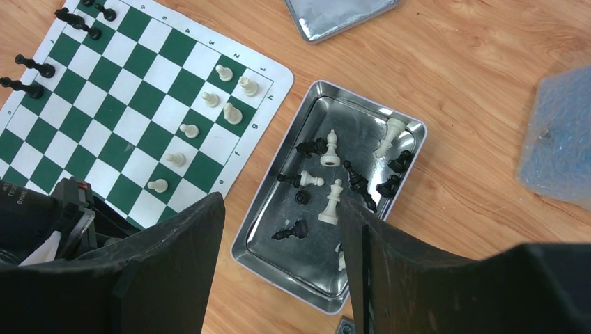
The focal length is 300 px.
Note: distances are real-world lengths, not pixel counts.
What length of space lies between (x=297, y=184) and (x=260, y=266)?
0.091m

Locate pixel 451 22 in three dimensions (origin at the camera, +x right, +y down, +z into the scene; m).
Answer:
(0.169, -0.152, 0.315)

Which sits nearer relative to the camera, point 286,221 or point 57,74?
point 286,221

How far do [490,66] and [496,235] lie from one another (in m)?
0.171

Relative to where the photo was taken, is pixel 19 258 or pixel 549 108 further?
pixel 549 108

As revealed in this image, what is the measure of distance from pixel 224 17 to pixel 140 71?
0.124 meters

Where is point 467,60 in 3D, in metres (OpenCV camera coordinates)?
(0.182, -0.109, 0.309)

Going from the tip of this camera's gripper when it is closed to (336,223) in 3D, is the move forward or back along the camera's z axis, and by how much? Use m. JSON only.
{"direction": "forward", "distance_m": 0.149}

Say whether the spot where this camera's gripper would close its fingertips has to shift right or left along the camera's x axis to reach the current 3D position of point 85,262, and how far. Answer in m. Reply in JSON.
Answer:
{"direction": "left", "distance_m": 0.042}

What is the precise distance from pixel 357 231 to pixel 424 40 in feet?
0.954

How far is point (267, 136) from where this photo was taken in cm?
33.6

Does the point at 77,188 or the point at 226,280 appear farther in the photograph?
the point at 226,280

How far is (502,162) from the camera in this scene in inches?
11.56

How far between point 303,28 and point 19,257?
0.319m

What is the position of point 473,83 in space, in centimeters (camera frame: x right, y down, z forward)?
(18.6, -8.5, 30.5)

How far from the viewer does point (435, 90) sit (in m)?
0.311

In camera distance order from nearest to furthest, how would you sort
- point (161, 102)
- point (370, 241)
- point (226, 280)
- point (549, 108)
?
point (370, 241)
point (549, 108)
point (226, 280)
point (161, 102)

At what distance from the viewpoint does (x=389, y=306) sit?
0.235 ft

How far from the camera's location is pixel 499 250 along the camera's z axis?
0.286 meters

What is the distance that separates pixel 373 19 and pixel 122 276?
0.349 m

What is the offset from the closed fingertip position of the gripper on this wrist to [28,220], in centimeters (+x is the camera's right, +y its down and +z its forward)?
(-16.2, 1.7, 3.8)

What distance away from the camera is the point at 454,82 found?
309 millimetres

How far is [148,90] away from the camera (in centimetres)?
36.5

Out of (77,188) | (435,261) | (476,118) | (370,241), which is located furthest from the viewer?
(476,118)

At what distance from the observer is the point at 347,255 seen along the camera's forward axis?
12.3 centimetres

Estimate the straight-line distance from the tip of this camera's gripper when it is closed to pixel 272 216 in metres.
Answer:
0.179

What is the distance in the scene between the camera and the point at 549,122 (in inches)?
10.04
